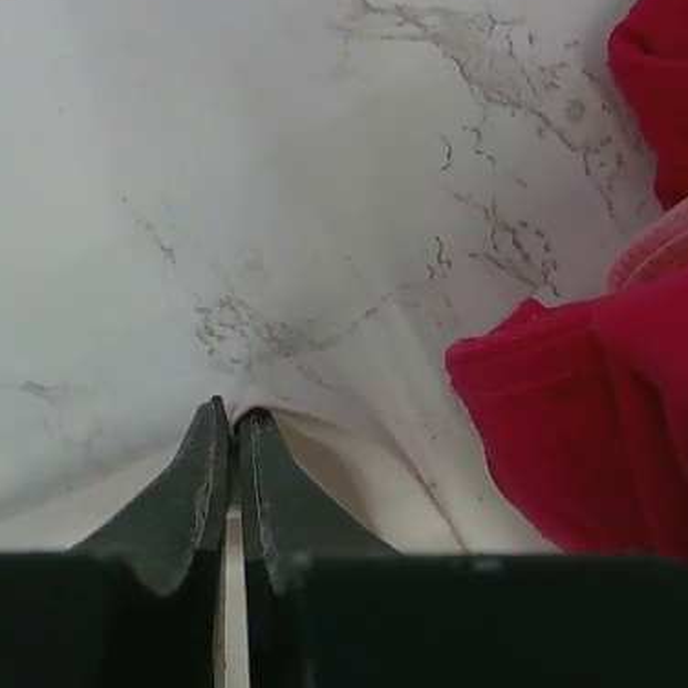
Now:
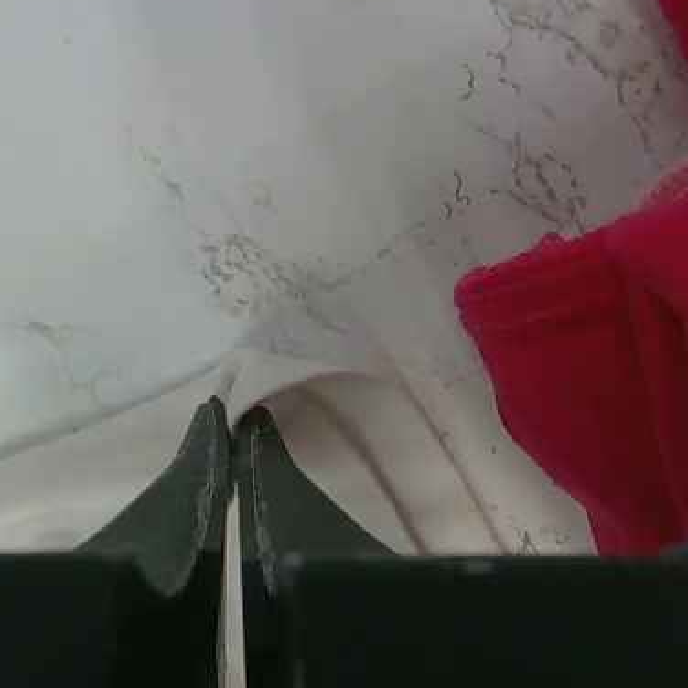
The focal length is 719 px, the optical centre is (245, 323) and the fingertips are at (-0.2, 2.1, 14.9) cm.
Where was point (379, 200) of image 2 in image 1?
[366, 264]
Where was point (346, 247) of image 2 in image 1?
[335, 308]
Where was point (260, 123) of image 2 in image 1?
[251, 191]
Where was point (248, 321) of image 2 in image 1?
[241, 379]
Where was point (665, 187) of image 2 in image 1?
[631, 255]
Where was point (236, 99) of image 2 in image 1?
[227, 168]
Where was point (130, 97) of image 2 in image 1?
[123, 165]
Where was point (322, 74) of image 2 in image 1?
[309, 144]
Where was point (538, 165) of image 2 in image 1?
[514, 231]
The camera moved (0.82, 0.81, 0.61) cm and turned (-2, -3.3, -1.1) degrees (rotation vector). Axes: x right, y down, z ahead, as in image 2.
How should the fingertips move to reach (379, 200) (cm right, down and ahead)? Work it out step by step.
Same point in image 1: (366, 264)
Lens distortion: small
With the camera's turn undone = (366, 264) rotated by (2, 3.3, 1.1) degrees = (411, 241)
Shift in y = 241 - 200 = 41 px
Pixels from centre = 241 - 323 = -82 px
Depth = (focal length * move down - pixels from centre * move ahead) / shift = (719 * 0.81 - (-82) * 0.61) / 41 = (582.39 - (-50.02)) / 41 = 632.41 / 41 = 15.4 cm
Right of the camera = (x - centre x) * depth / focal length = (379 - 245) * 15.4 / 719 = 2.9 cm
Down from the camera = (y - centre y) * depth / focal length = (200 - 323) * 15.4 / 719 = -2.6 cm
From the fingertips = (right, down, depth) - fingertips = (2.9, -2.6, 15.4) - (-0.2, 2.1, 14.9) = (3.1, -4.7, 0.5) cm
Would the fingertips close on that exact spot? no
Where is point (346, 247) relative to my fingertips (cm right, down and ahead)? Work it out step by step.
Same point in image 1: (335, 308)
Lens distortion: small
With the camera's turn undone = (335, 308) rotated by (2, 3.3, 1.1) degrees = (378, 285)
Shift in y = 285 - 247 = 38 px
Pixels from centre = 285 - 323 = -38 px
Depth = (focal length * move down - pixels from centre * move ahead) / shift = (719 * 0.81 - (-38) * 0.61) / 38 = (582.39 - (-23.18)) / 38 = 605.57 / 38 = 15.9 cm
Right of the camera = (x - centre x) * depth / focal length = (346 - 245) * 15.9 / 719 = 2.2 cm
Down from the camera = (y - centre y) * depth / focal length = (247 - 323) * 15.9 / 719 = -1.7 cm
From the fingertips = (right, down, depth) - fingertips = (2.2, -1.7, 15.9) - (-0.2, 2.1, 14.9) = (2.4, -3.8, 1.0) cm
Would the fingertips close on that exact spot? no
